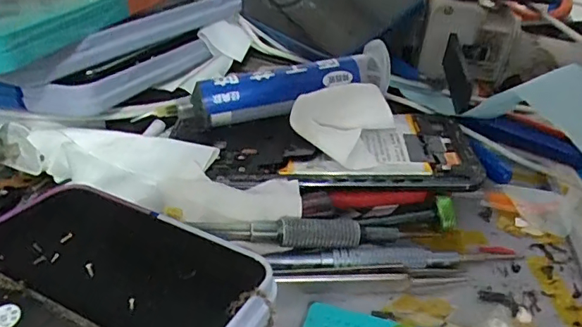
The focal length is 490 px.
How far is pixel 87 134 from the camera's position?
245 mm

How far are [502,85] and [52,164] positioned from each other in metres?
0.286

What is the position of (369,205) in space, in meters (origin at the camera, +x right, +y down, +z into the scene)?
(0.038, 0.020, 0.240)

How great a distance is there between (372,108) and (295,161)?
5.3cm

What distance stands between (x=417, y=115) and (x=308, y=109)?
0.227 feet

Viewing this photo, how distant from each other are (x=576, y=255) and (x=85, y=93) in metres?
0.239

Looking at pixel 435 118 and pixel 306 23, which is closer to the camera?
pixel 435 118

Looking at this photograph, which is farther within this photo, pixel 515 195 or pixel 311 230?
pixel 515 195

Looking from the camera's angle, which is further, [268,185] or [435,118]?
[435,118]

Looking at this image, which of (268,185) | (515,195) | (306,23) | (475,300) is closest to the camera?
(475,300)

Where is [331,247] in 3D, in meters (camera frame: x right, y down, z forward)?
(0.017, 0.035, 0.208)

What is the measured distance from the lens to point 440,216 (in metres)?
0.231

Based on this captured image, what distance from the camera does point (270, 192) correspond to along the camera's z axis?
220mm

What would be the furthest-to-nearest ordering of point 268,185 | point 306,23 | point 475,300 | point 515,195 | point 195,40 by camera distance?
point 306,23 > point 195,40 > point 515,195 > point 268,185 > point 475,300

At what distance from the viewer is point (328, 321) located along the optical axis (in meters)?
0.184

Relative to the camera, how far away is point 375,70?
0.291 m

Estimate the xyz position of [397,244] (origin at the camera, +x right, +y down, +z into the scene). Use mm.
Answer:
(46, 35, 216)

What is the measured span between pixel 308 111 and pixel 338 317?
112 millimetres

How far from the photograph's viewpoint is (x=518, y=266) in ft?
0.705

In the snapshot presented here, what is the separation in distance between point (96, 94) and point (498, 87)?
10.16 inches

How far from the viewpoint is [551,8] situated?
0.384 meters

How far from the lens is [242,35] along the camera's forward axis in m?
0.350

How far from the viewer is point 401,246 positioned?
0.215 m
